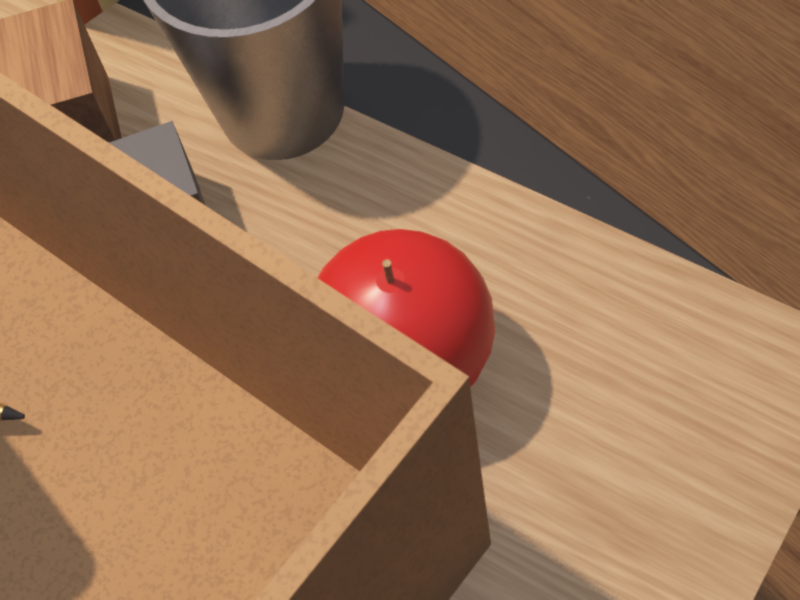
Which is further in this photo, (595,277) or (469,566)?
(595,277)

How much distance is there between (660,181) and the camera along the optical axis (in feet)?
4.358

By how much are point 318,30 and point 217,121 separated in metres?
0.072

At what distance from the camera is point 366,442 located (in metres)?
0.398

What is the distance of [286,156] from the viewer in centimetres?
49.6

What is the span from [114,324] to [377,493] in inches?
7.53

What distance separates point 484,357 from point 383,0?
111.5 centimetres

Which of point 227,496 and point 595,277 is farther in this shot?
point 595,277

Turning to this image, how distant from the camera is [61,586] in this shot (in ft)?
1.390

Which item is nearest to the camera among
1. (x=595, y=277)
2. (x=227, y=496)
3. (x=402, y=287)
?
(x=402, y=287)

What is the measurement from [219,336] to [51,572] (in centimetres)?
9.3

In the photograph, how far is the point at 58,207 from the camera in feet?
1.393

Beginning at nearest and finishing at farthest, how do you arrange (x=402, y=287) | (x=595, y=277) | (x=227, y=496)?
(x=402, y=287)
(x=227, y=496)
(x=595, y=277)

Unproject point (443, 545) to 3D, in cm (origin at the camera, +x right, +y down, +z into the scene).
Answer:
(1.2, 6.8, 37.4)

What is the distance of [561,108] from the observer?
4.538 ft

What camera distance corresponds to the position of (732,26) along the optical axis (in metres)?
1.411

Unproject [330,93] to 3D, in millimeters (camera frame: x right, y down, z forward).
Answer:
(-25, -73, 478)

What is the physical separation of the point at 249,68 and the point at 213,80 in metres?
0.018

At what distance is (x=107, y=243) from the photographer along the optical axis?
419 mm

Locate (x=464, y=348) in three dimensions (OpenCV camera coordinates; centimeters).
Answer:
(1.9, 1.5, 40.7)

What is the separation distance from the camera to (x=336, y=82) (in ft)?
1.572

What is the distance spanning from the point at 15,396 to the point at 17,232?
6.6cm

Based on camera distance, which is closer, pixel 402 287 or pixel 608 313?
pixel 402 287
